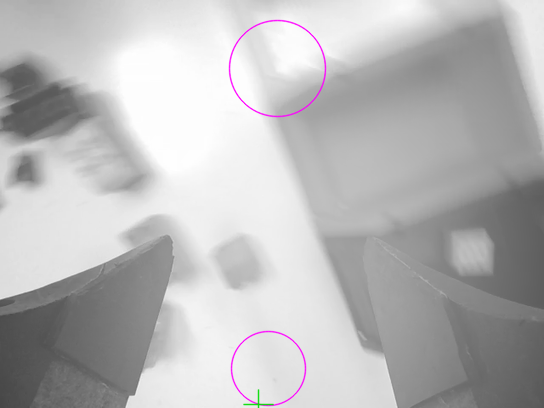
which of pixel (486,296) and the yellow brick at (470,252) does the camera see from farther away the yellow brick at (470,252)
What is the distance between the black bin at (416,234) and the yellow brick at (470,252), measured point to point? 5.1 centimetres
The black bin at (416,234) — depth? 31.8 centimetres
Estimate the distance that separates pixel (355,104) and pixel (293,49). 7.6 centimetres
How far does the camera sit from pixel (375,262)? 13.2 centimetres
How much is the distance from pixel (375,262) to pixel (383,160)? 20.1 centimetres
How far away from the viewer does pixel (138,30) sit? 30.7 centimetres
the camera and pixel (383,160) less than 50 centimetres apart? yes
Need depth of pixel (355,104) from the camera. 30.7 centimetres
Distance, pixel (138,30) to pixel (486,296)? 34.2 centimetres
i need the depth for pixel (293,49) 30.4 centimetres
